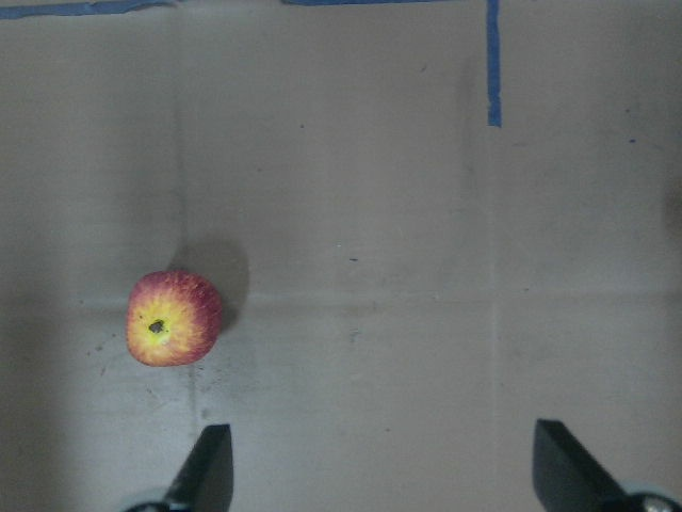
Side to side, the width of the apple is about 6.1 centimetres.
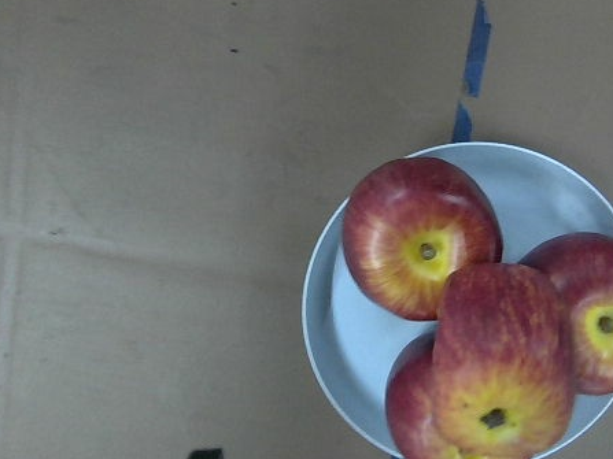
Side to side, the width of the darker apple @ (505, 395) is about 5.0 centimetres.
